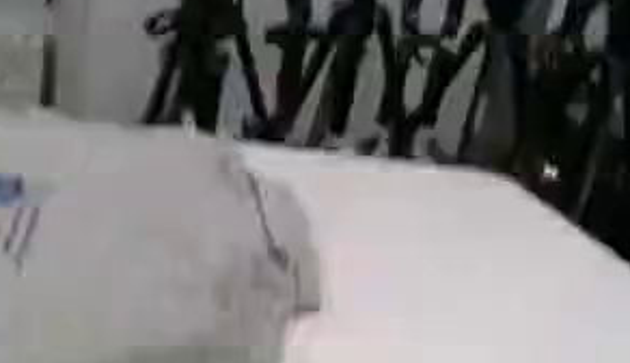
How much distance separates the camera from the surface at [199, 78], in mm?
1066
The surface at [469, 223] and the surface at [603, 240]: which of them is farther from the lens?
surface at [603, 240]
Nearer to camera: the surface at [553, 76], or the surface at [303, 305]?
surface at [303, 305]
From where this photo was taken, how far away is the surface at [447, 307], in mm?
443
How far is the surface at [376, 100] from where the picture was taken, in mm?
1436
